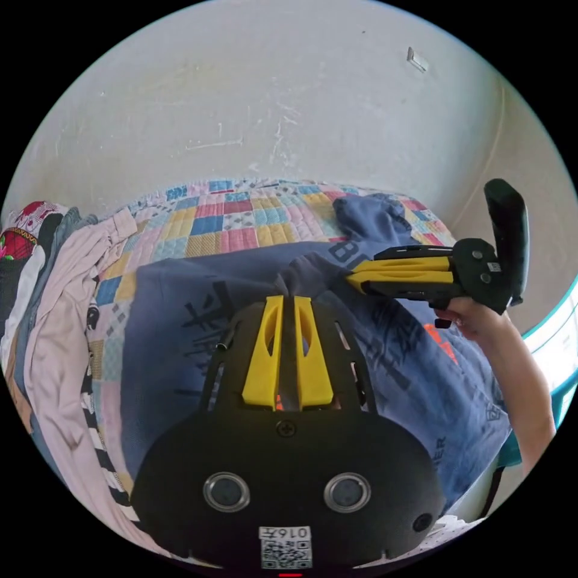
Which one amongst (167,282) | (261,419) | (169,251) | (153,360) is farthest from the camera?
(169,251)

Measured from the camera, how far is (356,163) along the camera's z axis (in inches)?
16.63

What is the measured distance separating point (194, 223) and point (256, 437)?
14.48 inches

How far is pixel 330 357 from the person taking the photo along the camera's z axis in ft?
0.25

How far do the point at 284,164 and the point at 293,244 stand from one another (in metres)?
0.31

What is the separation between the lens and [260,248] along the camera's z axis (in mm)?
254

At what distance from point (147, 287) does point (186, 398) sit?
16.7 cm

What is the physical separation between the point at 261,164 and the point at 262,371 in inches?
19.72

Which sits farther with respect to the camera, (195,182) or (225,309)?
(195,182)

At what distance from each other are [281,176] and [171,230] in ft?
1.09

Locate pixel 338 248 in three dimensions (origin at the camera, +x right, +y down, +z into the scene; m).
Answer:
(0.076, -0.074, 0.265)

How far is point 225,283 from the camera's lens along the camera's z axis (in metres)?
0.21

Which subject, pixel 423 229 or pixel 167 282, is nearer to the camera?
pixel 167 282

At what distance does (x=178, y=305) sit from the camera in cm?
18.5

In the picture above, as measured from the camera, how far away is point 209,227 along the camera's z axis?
0.954ft

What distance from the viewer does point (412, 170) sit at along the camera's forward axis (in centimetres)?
45.3

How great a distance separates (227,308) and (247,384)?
0.461 feet

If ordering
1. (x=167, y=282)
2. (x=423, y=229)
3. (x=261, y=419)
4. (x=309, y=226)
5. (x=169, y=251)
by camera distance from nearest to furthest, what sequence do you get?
1. (x=261, y=419)
2. (x=167, y=282)
3. (x=169, y=251)
4. (x=309, y=226)
5. (x=423, y=229)

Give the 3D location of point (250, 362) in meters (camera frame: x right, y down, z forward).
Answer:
(-0.019, 0.031, 0.073)

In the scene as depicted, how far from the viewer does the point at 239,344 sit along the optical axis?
0.266 feet

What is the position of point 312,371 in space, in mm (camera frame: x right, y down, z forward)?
(9, 34, 70)

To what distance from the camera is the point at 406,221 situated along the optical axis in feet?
1.09

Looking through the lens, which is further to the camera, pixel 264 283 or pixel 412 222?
pixel 412 222
